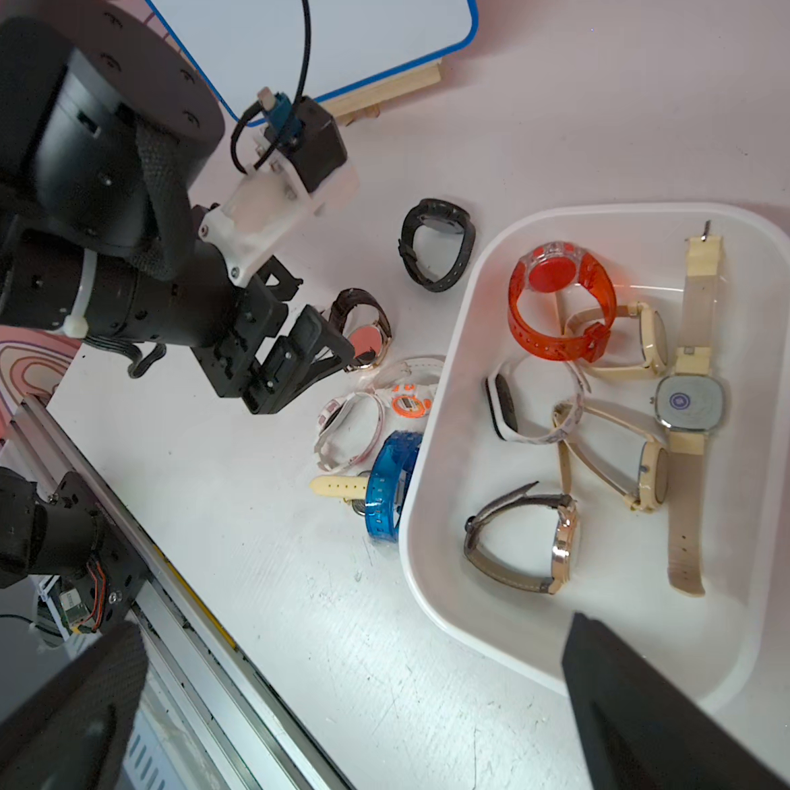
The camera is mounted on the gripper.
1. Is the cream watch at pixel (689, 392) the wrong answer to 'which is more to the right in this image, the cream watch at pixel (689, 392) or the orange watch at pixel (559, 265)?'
no
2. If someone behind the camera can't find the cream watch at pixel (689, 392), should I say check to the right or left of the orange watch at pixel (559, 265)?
right
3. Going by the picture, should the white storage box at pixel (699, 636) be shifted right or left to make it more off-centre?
right
